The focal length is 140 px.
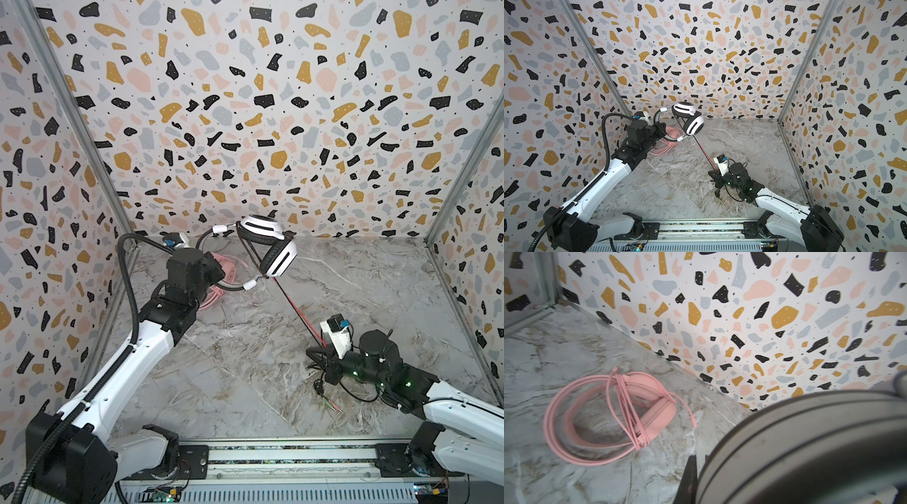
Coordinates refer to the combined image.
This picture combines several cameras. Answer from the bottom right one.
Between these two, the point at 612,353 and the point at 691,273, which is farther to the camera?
the point at 612,353

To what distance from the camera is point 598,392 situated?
1.017 feet

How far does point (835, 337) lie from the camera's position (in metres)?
0.41

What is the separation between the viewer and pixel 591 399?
32.7 cm

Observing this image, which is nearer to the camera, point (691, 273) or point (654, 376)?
point (691, 273)

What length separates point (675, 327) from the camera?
455mm

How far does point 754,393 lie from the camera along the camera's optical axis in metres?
0.62

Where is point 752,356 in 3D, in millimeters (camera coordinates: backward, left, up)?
(-491, -174, 92)

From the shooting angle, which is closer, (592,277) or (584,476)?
(584,476)

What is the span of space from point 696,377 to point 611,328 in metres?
0.34

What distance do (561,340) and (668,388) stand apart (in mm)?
288

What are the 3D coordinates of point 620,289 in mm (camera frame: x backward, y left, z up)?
(-393, 229, 248)

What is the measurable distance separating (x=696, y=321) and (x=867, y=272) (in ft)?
1.31

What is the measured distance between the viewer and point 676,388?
18.84 inches

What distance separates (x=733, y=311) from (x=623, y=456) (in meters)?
0.43

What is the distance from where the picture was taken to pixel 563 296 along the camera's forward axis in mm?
427

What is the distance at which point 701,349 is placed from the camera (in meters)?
0.50
